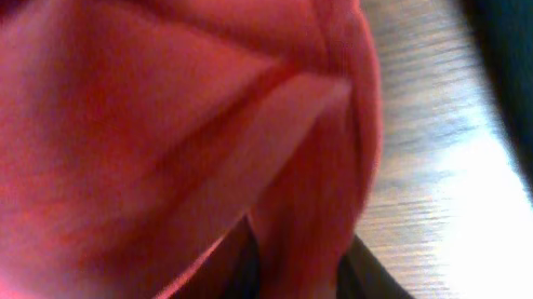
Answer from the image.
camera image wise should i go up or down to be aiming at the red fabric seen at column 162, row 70 up
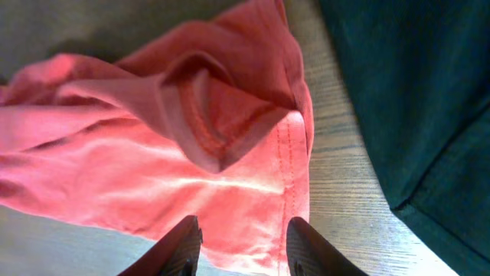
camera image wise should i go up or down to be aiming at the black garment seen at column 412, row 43 up
